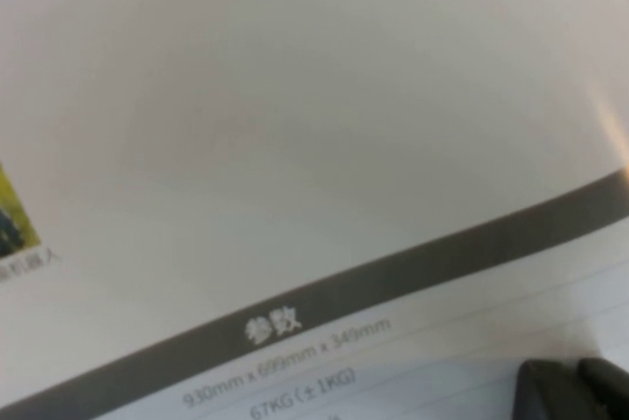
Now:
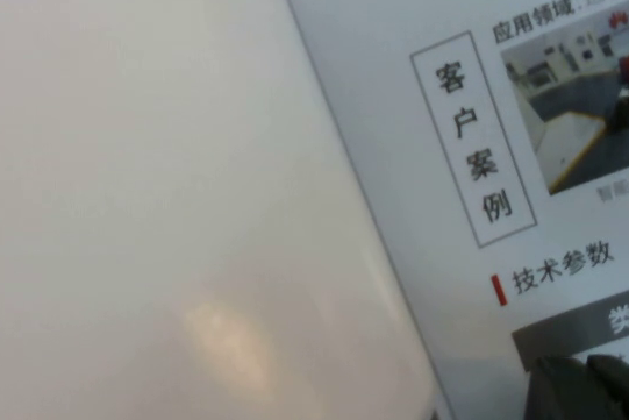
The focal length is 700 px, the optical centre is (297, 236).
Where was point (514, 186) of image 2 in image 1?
out of view
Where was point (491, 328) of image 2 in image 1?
out of view
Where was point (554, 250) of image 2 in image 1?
out of view
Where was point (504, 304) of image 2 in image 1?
out of view
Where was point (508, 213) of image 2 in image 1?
out of view
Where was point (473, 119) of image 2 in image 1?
out of view
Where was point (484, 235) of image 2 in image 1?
out of view
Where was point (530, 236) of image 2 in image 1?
out of view
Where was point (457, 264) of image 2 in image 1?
out of view
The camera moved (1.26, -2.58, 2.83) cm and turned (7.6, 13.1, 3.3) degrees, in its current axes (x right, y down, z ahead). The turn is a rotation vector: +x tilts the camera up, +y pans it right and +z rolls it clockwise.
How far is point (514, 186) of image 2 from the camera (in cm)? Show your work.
In image 1: out of view, so can't triangulate
Estimated depth ≈ 12.2 cm
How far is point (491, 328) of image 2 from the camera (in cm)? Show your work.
In image 1: out of view, so can't triangulate
Estimated depth ≈ 12.3 cm
